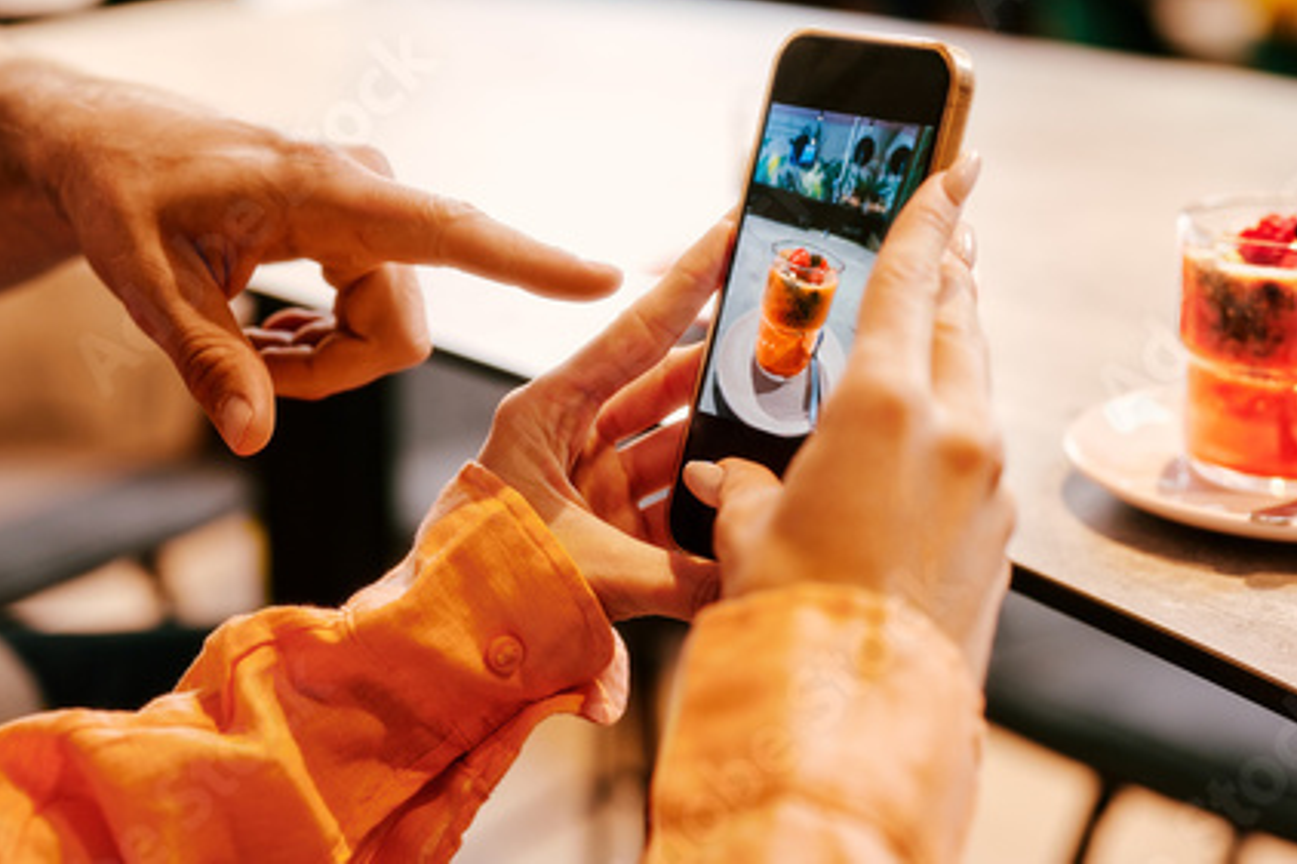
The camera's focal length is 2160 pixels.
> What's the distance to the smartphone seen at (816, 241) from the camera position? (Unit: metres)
0.58 metres.
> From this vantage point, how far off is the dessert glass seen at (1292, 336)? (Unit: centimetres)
63 centimetres.
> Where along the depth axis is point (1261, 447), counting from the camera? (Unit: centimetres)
63 centimetres.
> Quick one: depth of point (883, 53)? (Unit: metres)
0.57 metres.
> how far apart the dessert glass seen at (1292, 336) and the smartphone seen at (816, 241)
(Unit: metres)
0.15 metres.
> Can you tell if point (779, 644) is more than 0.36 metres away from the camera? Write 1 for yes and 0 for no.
1
